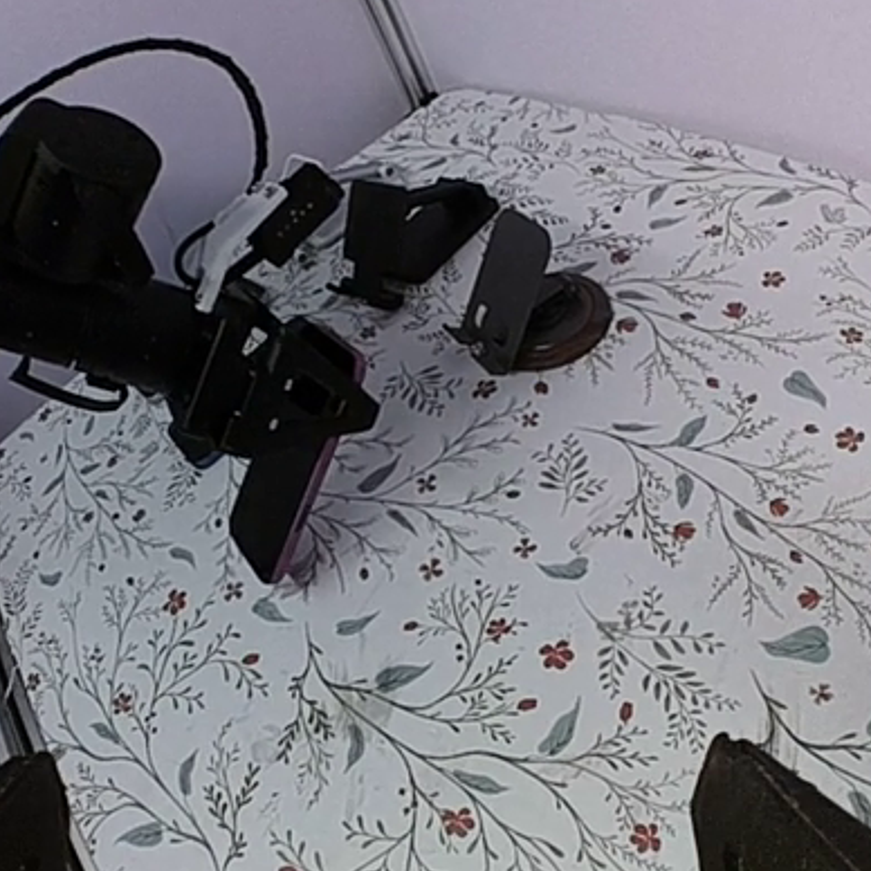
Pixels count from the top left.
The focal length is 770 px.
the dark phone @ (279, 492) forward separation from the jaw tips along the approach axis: 12.1 inches
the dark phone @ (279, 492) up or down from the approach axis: Down
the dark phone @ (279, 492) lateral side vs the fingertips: Left
